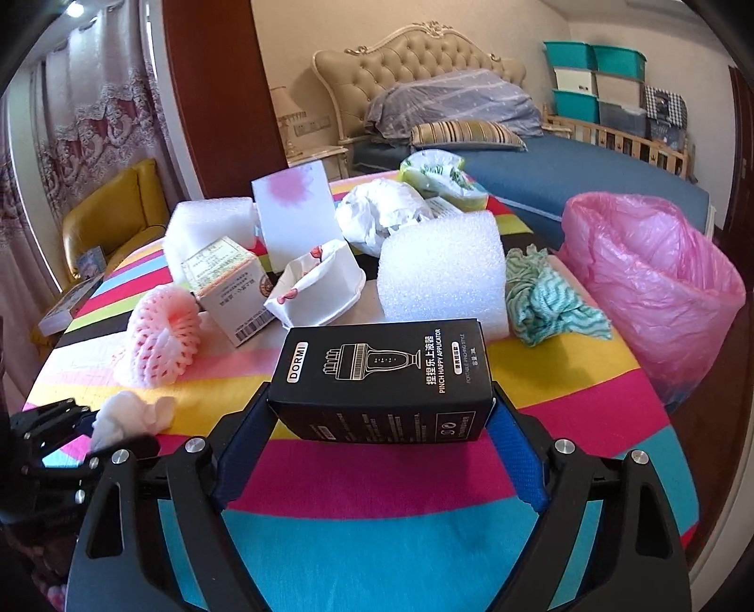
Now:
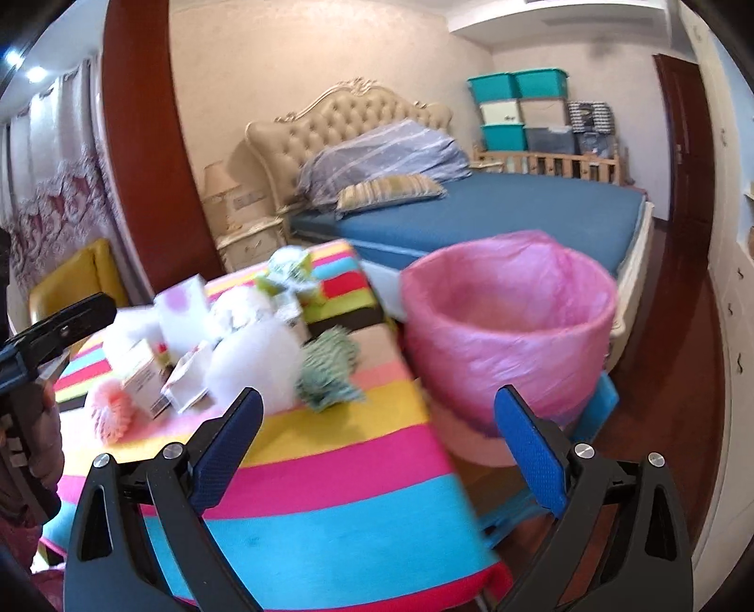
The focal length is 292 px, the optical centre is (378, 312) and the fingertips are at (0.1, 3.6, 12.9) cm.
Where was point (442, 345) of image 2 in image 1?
[635, 287]
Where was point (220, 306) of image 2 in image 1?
[359, 198]
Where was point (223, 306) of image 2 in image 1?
[364, 199]
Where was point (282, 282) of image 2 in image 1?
[442, 184]
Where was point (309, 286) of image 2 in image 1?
[477, 195]
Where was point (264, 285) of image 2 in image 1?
[415, 183]
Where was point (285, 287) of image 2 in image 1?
[439, 192]
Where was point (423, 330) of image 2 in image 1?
[610, 269]
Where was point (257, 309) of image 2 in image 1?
[416, 207]
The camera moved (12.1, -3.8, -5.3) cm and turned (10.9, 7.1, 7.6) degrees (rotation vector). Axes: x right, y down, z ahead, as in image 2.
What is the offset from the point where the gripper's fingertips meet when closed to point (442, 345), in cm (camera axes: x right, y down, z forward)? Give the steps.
In image 1: (635, 287)
Lens distortion: too large to triangulate
Estimated depth ≈ 23.4 cm
Right of the camera = (x - centre x) * depth / focal length = (442 - 378) * 23.4 / 292 = 5.1 cm
Down from the camera = (y - centre y) * depth / focal length = (345 - 312) * 23.4 / 292 = 2.6 cm
Offset = (right, down, depth) - fingertips = (5.1, 2.6, 23.4) - (0.1, 3.6, 12.9) = (5.0, -1.0, 10.5) cm
If I closed now, would that point be between the fingertips? no
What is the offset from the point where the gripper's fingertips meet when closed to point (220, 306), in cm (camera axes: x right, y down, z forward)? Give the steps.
In image 1: (359, 198)
Lens distortion: too large to triangulate
Estimated depth ≈ 29.3 cm
Right of the camera ≈ -17.8 cm
Down from the camera ≈ -0.6 cm
Offset = (right, down, depth) - fingertips = (-17.8, -0.6, 29.3) - (0.1, 3.6, 12.9) = (-17.9, -4.2, 16.4) cm
If I closed now, would that point be between the fingertips? no
